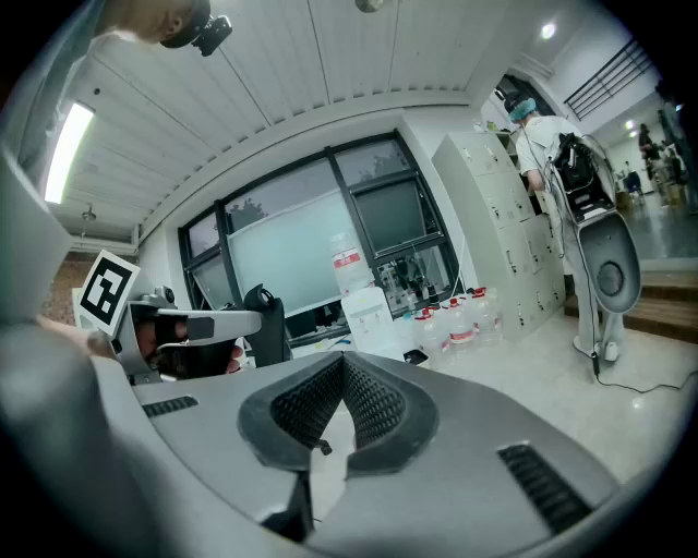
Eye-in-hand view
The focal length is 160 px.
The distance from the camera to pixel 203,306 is 2.01 m.
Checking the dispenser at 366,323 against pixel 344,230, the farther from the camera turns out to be pixel 344,230.
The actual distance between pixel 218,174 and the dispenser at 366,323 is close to 2.39 m.
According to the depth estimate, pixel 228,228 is 1.97 m from the camera.
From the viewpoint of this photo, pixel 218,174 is 1.58 m away.
